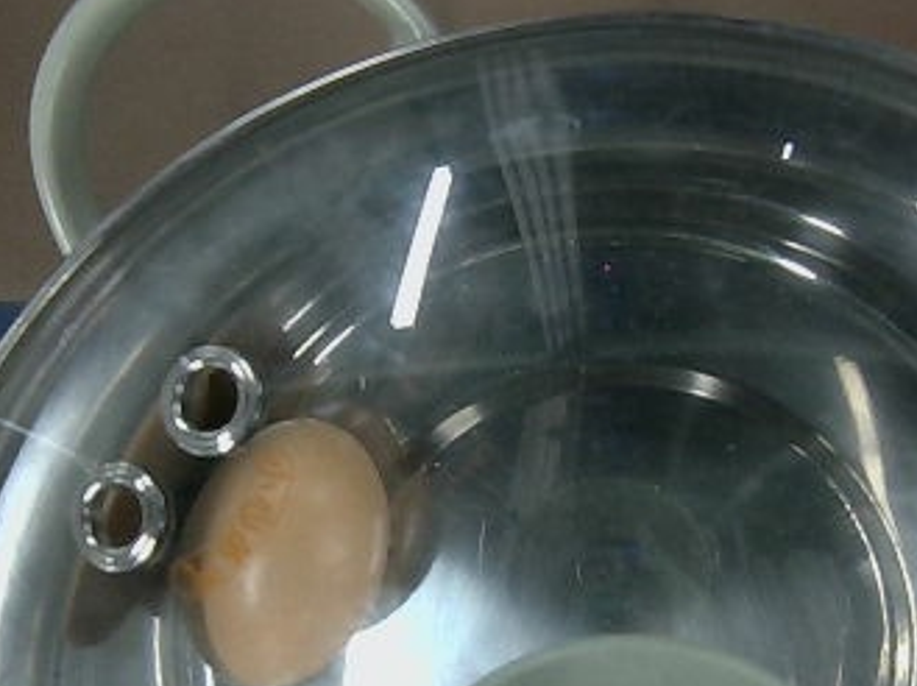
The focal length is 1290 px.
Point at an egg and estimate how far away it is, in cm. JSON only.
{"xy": [277, 575], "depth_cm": 25.8}
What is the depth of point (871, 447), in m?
0.271
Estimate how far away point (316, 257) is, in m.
0.218
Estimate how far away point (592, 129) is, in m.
0.206
